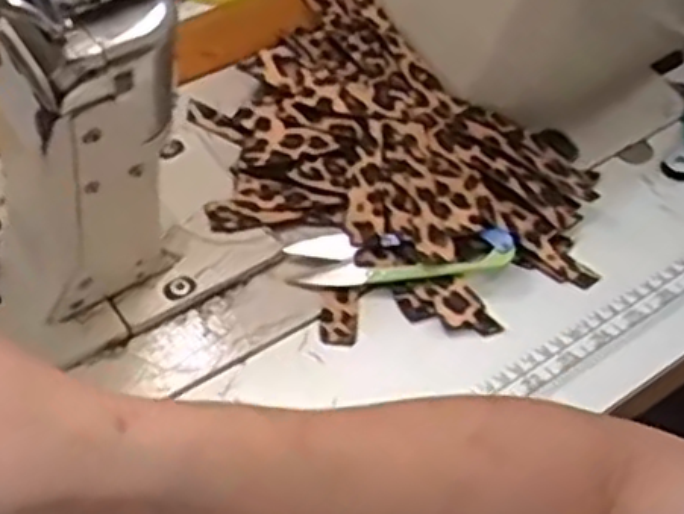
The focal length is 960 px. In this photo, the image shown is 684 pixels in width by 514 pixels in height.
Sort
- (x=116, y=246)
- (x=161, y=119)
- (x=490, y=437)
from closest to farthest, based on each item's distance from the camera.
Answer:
1. (x=490, y=437)
2. (x=161, y=119)
3. (x=116, y=246)

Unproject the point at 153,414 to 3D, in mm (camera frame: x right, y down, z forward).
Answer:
(-60, 50, 303)

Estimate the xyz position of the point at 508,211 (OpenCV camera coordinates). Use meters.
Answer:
(0.093, -0.025, 0.538)

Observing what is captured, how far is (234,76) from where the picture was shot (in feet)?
1.868

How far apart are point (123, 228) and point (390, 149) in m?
0.163

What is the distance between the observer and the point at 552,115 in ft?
2.355

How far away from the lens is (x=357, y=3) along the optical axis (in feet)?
1.956

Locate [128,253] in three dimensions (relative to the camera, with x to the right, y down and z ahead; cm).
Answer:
(-10.7, -0.2, 47.5)

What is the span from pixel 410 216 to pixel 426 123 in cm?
6.2

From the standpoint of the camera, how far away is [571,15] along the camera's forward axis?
631 mm

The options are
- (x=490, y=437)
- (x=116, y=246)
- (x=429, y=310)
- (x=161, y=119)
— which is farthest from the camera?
(x=429, y=310)

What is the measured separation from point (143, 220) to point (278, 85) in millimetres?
133

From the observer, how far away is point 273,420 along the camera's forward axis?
328mm

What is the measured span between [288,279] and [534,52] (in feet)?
0.877

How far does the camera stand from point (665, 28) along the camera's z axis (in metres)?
0.671

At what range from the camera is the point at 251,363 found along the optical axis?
0.491m

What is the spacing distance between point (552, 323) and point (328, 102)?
6.87 inches

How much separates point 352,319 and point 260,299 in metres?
0.051

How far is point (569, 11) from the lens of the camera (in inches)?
24.69

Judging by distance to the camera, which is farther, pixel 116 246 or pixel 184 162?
pixel 184 162

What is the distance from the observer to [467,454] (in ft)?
1.146

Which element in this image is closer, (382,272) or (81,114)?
(81,114)

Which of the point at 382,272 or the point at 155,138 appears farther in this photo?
the point at 382,272
